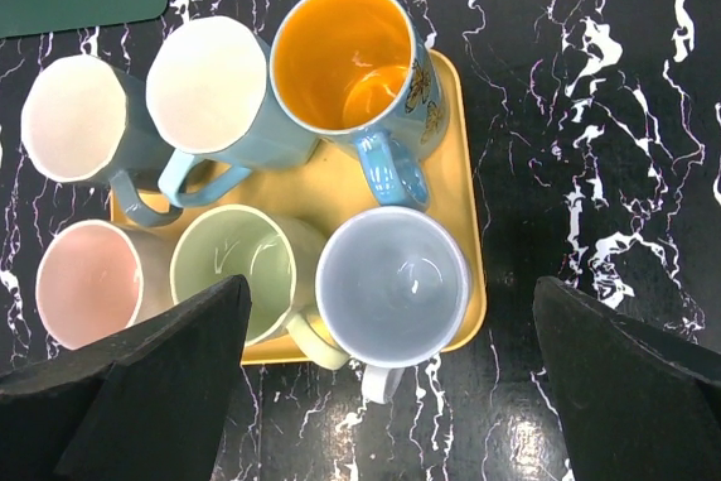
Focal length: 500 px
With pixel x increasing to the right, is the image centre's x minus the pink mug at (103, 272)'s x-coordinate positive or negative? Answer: positive
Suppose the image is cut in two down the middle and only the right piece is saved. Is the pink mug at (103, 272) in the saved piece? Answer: no
